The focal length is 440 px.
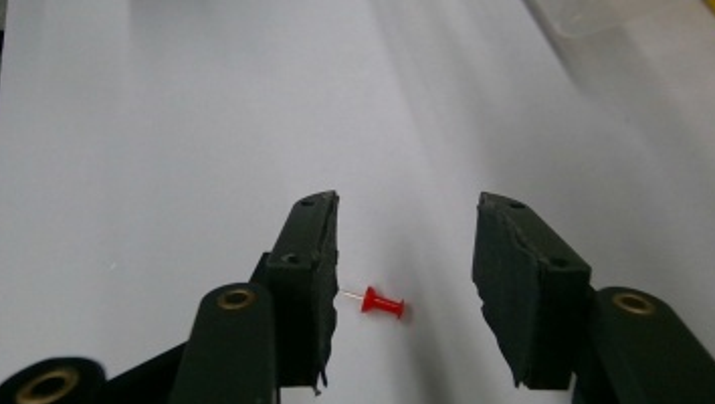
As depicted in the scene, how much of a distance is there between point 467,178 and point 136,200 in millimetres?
130

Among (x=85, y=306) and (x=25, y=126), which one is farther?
(x=25, y=126)

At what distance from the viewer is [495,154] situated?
0.163 meters

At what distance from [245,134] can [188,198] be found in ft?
0.113

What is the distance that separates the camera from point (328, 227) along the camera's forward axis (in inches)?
3.47

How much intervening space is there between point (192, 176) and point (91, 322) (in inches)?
2.51

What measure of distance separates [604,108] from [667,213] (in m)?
0.045

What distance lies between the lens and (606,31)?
0.581ft

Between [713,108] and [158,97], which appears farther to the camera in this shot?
[158,97]

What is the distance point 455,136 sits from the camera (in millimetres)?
168

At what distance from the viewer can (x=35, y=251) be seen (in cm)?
17.4

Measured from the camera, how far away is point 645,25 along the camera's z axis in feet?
0.577

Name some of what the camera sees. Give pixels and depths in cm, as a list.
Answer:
- red push pin (380, 306): 14.3 cm

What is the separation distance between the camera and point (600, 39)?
0.176 meters

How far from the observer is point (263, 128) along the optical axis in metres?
0.181

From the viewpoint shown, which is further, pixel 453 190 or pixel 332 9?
pixel 332 9

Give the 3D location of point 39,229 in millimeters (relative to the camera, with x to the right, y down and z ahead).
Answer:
(-128, 11, 178)

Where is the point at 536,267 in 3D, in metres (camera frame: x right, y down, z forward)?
(0.029, 0.011, 0.071)
